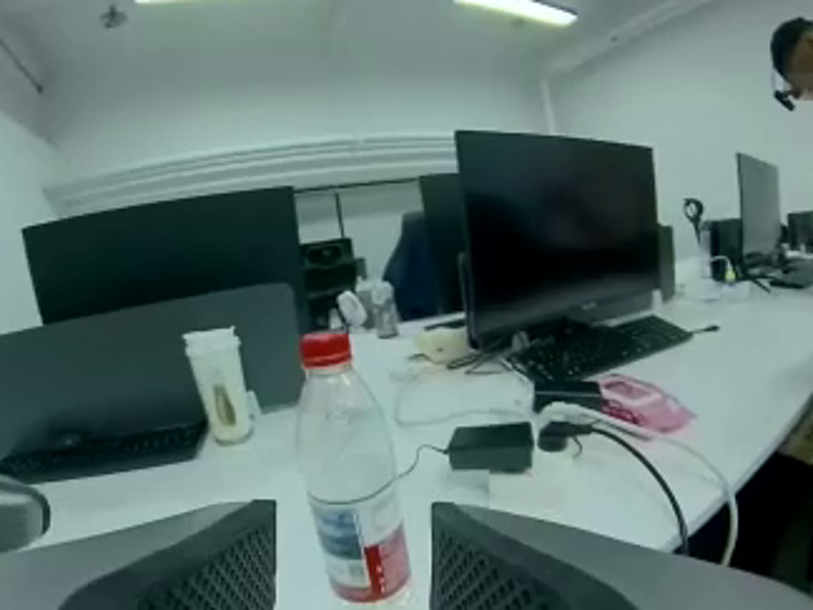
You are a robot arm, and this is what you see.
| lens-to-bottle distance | 9 in |
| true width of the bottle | 2 in |
